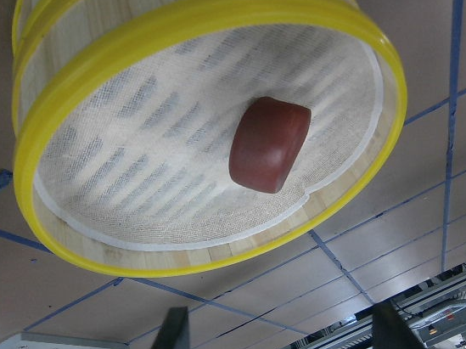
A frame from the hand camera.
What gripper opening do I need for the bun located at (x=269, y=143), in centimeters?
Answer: 4.2 cm
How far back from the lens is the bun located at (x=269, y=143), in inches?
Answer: 9.5 in
